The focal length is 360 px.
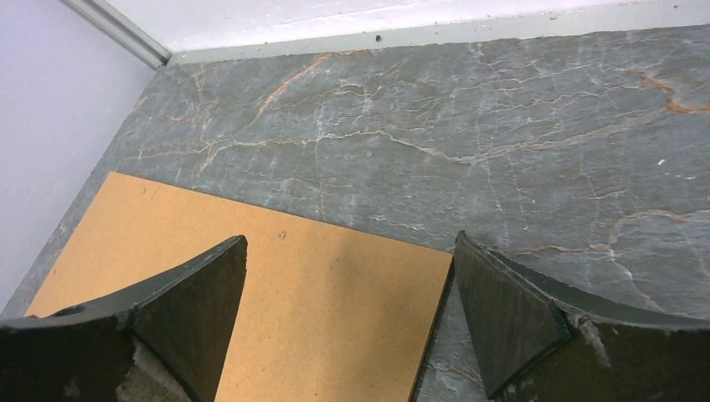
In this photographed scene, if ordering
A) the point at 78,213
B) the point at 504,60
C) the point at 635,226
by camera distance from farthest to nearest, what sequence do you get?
the point at 78,213 → the point at 504,60 → the point at 635,226

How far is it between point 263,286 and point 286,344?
39 millimetres

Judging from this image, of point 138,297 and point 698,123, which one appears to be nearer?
point 138,297

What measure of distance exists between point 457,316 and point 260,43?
31.9 centimetres

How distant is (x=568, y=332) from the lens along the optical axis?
0.070 meters

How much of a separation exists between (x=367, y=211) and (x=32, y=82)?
500mm

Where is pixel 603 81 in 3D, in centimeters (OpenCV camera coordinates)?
(10.7, -5.2, 15.3)

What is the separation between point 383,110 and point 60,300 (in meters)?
0.344

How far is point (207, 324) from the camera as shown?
10.8 centimetres

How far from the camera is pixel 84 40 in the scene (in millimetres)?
471

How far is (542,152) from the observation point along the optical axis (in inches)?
6.04

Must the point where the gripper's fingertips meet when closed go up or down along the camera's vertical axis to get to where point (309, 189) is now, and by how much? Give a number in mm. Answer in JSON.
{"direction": "up", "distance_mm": 24}

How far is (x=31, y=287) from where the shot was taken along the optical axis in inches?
15.33

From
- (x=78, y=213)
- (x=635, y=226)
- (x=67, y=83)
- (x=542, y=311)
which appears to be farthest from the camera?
(x=67, y=83)

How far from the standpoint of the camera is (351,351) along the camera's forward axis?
0.160 metres

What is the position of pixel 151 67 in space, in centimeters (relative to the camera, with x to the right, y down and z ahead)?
(-29.6, -19.8, 52.7)

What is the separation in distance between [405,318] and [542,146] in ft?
0.309

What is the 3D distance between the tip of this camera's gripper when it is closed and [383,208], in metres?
0.041

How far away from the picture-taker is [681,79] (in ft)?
0.450

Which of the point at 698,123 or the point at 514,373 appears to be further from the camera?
the point at 698,123

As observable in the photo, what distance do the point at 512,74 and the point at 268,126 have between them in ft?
0.568

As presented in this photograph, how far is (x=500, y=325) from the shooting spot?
102 mm

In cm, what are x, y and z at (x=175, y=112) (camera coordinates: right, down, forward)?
(-18.9, -9.5, 38.2)

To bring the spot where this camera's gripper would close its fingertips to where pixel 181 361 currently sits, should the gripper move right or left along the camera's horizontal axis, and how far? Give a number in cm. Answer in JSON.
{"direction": "left", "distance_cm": 4.2}

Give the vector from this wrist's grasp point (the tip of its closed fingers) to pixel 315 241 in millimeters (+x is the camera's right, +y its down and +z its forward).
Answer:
(-19, 5, 49)

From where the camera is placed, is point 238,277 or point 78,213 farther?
point 78,213

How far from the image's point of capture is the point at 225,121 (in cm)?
31.4
